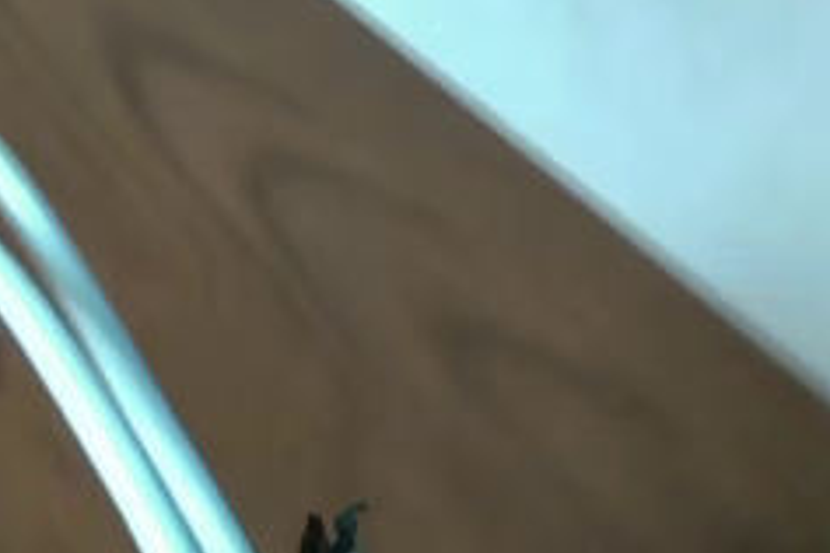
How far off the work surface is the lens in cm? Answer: 37.6 cm
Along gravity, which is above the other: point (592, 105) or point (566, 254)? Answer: point (592, 105)
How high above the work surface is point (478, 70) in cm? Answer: 1.8 cm
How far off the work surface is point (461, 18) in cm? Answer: 3.6 cm
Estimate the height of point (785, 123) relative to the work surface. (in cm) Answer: 9.3 cm
